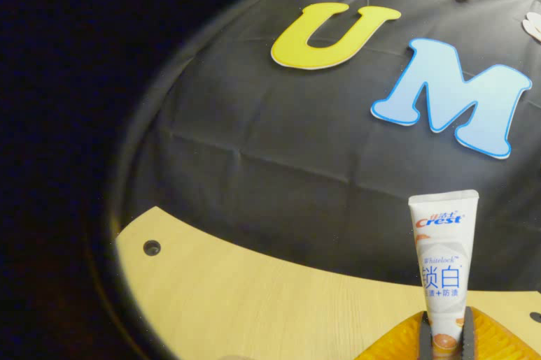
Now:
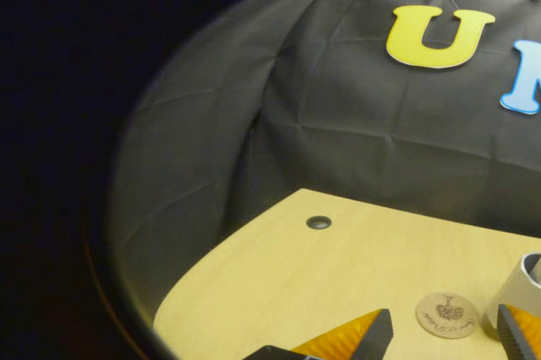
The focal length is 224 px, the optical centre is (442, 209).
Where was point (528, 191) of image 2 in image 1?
[392, 227]
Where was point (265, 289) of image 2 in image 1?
out of view
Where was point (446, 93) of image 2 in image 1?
[307, 97]
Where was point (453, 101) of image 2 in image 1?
[312, 107]
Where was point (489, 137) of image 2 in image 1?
[348, 154]
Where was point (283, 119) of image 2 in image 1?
[167, 124]
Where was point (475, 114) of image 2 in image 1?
[335, 124]
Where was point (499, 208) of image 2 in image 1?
[359, 246]
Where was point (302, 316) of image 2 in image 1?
out of view
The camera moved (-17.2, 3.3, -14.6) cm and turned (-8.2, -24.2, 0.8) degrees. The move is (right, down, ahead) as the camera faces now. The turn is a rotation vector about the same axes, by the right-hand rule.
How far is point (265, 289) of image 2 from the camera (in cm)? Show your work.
Same point in image 1: out of view, so can't triangulate
Depth ≈ 25.7 cm
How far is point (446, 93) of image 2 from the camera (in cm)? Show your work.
Same point in image 1: (307, 97)
Lens distortion: too large to triangulate
Depth ≈ 65.1 cm
